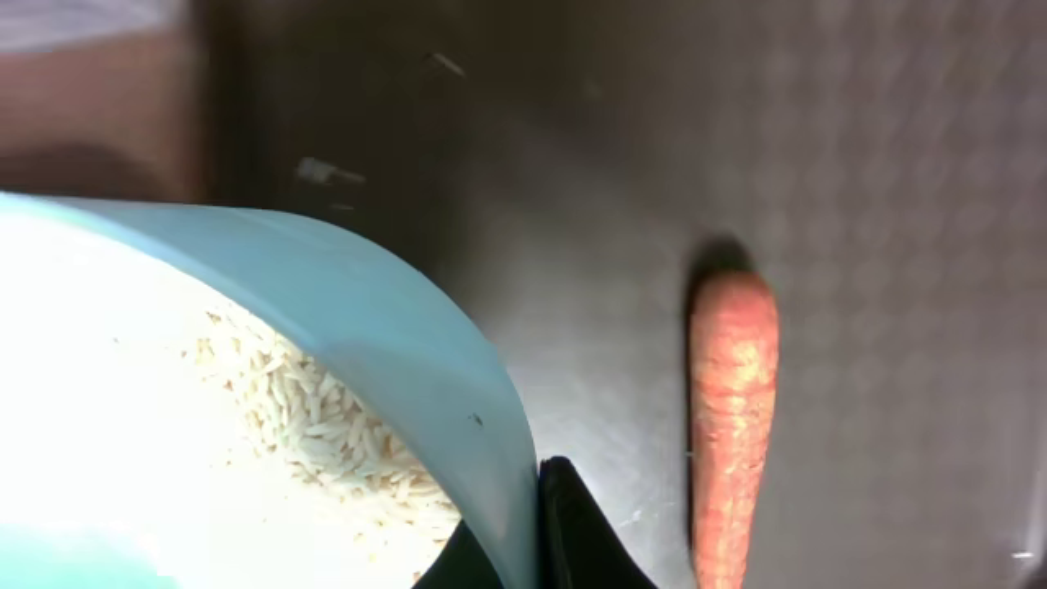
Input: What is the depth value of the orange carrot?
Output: 16cm
